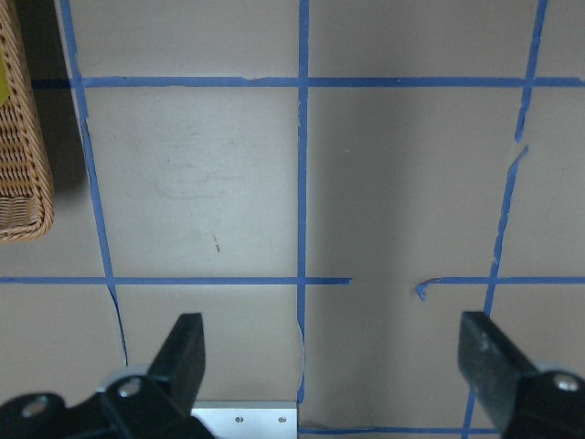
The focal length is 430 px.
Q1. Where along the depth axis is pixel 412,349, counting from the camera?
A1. Depth: 56.8 cm.

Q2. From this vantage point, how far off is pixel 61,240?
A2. 51.1 cm or so.

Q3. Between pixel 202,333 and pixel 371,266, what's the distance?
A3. Looks like 40.1 cm.

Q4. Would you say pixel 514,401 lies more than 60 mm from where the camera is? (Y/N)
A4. Y

